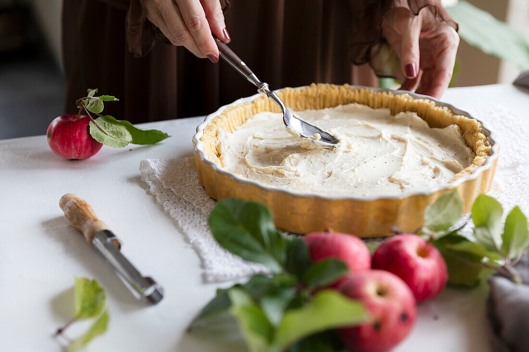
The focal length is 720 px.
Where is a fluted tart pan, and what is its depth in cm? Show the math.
Pixel: (343, 206)
Opposite edges: (195, 159), (496, 166)
Size in the image = √((496 - 195)² + (166 - 159)²) = 301 px
Actual size ≈ 26.4 cm
Depth = focal length · actual size / size in the image = 720 · 26.4 / 301 = 63.1 cm
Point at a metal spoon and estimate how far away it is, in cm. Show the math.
Pixel: (287, 116)
Opposite edges: (215, 39), (329, 147)
Size in the image = √((329 - 215)² + (147 - 39)²) = 157 px
Actual size ≈ 16.5 cm
Depth = focal length · actual size / size in the image = 720 · 16.5 / 157 = 75.7 cm
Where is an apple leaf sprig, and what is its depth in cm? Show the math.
Pixel: (112, 125)
Opposite edges: (75, 102), (157, 142)
Size in the image = √((157 - 75)² + (142 - 102)²) = 91 px
Actual size ≈ 9.1 cm
Depth = focal length · actual size / size in the image = 720 · 9.1 / 91 = 72.0 cm
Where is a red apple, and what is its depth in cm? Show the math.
Pixel: (413, 264)
Opposite edges: (382, 242), (444, 285)
Size in the image = √((444 - 382)² + (285 - 242)²) = 75 px
Actual size ≈ 5.5 cm
Depth = focal length · actual size / size in the image = 720 · 5.5 / 75 = 52.8 cm
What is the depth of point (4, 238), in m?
0.611
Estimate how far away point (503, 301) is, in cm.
50.5
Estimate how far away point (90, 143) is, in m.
0.717
